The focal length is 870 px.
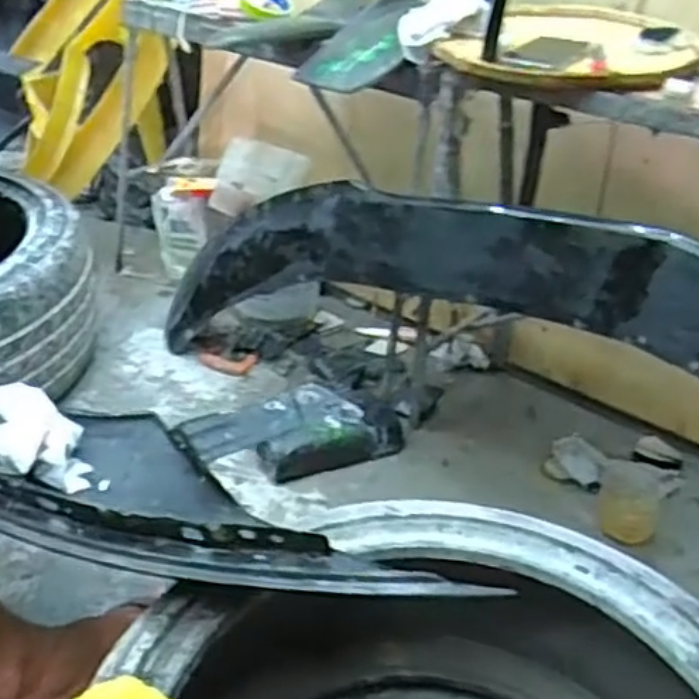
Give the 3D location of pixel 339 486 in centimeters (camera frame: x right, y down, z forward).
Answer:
(-1.4, 19.5, 123.6)

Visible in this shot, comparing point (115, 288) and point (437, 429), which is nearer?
point (437, 429)

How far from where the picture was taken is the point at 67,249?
4.436 feet

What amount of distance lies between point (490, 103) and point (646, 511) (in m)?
0.575

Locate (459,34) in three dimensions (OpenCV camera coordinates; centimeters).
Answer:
(13.4, -38.3, 105.8)

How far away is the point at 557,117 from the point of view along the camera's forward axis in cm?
125.1

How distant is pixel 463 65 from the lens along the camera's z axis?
0.979 meters

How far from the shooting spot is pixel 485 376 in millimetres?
1501

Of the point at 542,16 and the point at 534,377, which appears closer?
the point at 542,16

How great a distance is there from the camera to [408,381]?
136.0 cm

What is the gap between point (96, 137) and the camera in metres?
1.701

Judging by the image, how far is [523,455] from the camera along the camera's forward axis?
131.2cm

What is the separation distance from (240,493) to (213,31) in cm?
70.7

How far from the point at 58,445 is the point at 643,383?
2.914 feet

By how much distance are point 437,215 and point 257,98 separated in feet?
2.441

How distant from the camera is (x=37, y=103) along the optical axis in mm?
1748

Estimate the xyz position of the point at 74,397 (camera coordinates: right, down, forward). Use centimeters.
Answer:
(-44.7, 7.8, 139.2)

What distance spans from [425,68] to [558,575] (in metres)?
0.650

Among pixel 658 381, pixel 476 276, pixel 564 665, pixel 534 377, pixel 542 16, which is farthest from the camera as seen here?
pixel 534 377

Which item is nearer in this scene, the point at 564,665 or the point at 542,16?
the point at 564,665

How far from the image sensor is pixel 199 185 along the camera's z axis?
5.012 ft

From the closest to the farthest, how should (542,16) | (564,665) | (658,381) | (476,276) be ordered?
(564,665), (476,276), (542,16), (658,381)

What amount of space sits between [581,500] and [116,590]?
2.057ft
